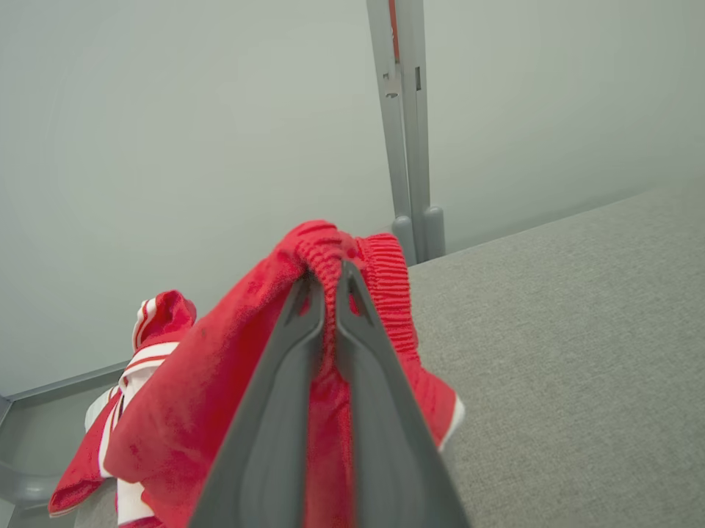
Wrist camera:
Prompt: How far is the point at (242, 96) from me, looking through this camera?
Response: 0.504 metres

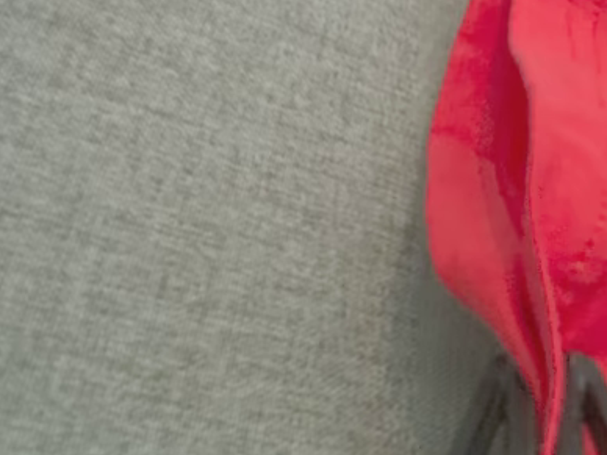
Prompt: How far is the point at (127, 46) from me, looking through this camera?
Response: 0.146 metres

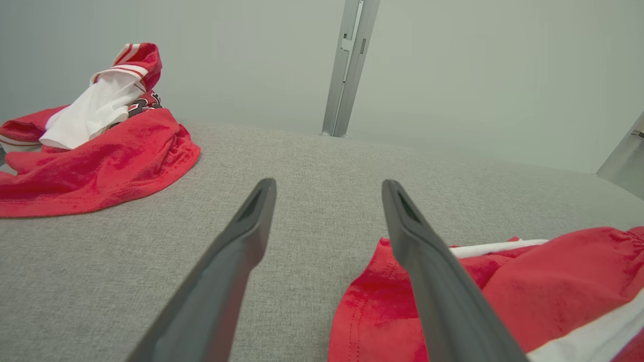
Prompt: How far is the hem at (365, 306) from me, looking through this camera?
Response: 0.193 metres

